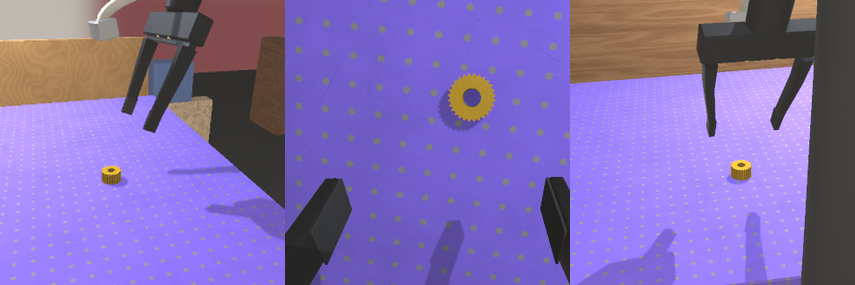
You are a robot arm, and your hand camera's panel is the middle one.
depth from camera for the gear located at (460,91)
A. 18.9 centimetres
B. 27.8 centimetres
A. 18.9 centimetres
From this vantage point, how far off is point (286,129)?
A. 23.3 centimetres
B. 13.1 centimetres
A. 23.3 centimetres
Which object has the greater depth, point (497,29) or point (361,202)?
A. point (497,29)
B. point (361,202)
B. point (361,202)
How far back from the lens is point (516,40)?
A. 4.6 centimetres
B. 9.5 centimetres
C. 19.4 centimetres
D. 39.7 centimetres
C. 19.4 centimetres
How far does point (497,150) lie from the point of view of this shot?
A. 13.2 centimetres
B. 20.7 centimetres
B. 20.7 centimetres
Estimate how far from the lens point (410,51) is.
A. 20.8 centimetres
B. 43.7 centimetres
A. 20.8 centimetres
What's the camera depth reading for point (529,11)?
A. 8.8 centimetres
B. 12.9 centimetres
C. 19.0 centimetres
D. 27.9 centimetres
C. 19.0 centimetres
